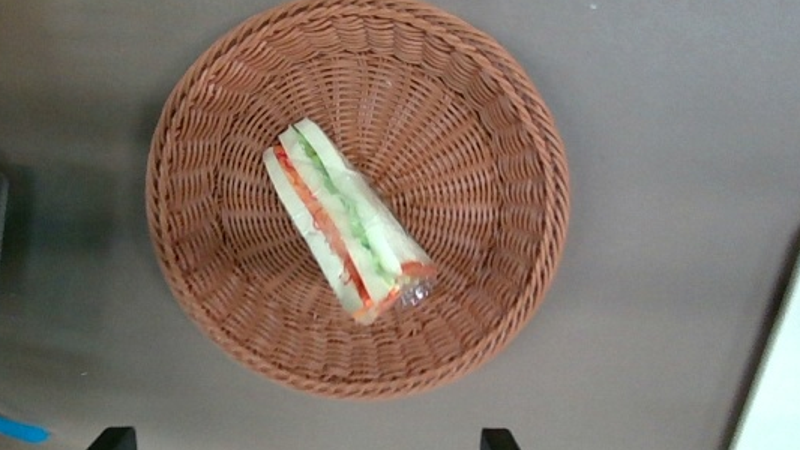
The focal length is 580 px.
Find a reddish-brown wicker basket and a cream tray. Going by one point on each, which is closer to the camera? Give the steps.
Reddish-brown wicker basket: at (503, 185), depth: about 43.3 cm
Cream tray: at (787, 392), depth: about 48.9 cm
Depths: 43.3 < 48.9
Answer: reddish-brown wicker basket
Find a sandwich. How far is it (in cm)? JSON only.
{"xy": [344, 225], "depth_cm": 36.7}
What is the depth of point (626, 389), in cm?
50.2
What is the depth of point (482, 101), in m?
0.401
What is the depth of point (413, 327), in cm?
47.3
